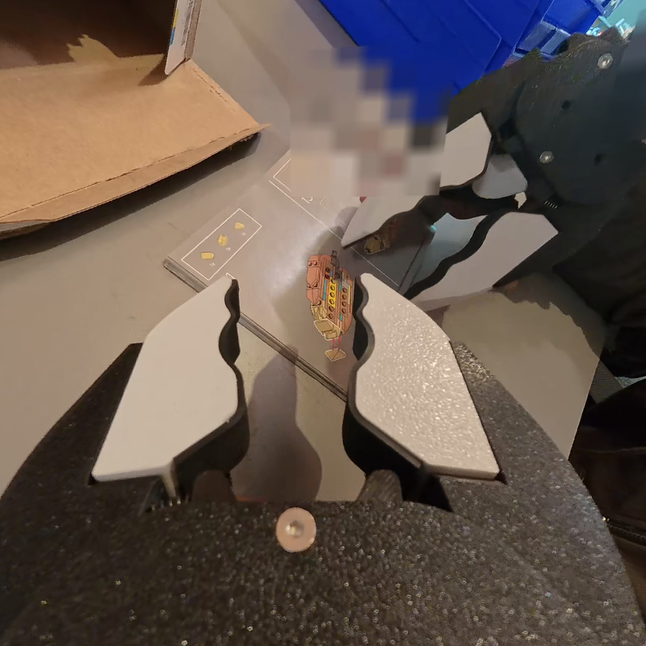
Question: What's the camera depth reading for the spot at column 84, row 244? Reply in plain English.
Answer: It's about 14.2 cm away.

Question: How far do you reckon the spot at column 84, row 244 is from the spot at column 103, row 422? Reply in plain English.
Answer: It comes to 11.2 cm.

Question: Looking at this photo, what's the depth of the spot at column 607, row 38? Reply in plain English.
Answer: About 14.8 cm.

